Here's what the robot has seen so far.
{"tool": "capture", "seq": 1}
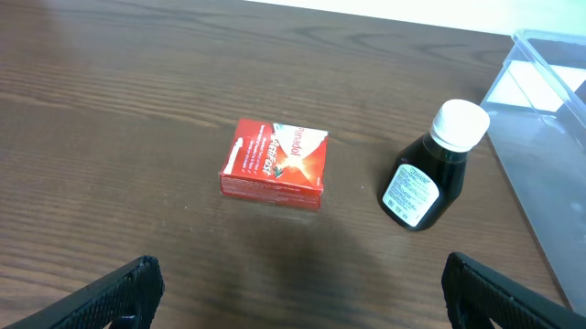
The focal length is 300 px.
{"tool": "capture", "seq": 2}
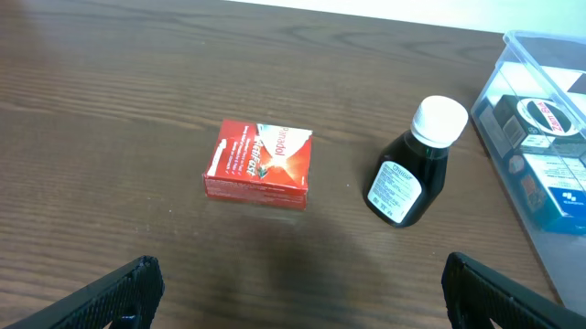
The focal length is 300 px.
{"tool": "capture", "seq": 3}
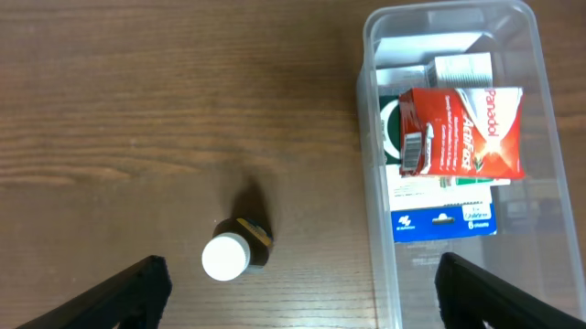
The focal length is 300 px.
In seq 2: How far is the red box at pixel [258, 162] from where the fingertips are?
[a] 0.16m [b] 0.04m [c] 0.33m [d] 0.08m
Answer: [a]
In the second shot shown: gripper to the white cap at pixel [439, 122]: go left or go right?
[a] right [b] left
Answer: [a]
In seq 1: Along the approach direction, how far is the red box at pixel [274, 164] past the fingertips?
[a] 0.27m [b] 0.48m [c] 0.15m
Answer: [c]
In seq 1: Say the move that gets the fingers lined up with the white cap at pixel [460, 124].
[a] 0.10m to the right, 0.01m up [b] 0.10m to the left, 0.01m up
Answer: [a]
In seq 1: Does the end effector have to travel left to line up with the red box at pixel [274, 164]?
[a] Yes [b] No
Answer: [a]
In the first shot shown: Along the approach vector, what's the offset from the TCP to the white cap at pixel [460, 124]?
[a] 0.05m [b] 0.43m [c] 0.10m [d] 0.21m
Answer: [c]
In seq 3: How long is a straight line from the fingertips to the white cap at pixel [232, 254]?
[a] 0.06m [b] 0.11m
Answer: [b]
